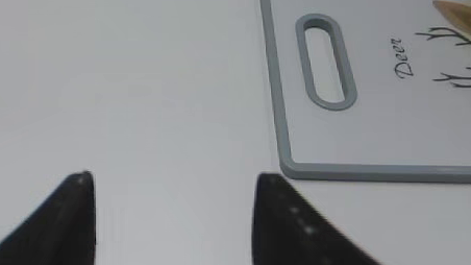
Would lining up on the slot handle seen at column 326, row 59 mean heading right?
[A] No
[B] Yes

[B] Yes

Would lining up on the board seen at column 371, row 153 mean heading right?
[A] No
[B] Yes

[B] Yes

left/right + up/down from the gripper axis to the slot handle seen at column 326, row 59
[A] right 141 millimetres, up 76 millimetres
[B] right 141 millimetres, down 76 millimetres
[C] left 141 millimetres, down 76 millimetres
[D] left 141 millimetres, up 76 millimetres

[B] right 141 millimetres, down 76 millimetres

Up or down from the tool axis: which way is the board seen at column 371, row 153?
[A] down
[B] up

[A] down

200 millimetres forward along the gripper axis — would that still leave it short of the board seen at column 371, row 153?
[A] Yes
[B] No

[A] Yes

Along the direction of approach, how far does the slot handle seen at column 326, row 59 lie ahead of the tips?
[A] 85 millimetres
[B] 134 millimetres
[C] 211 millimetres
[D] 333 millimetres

[D] 333 millimetres

